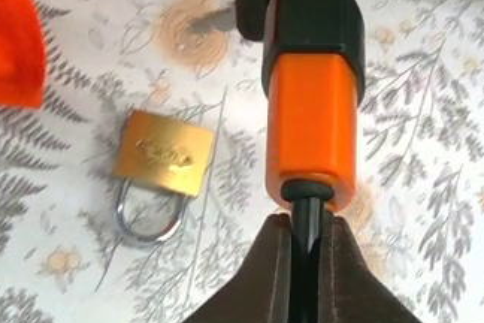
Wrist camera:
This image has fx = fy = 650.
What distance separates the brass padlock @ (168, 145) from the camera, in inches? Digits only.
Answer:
13.9
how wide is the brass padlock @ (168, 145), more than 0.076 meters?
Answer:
no
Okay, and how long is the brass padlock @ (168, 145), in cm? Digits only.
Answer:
7.0
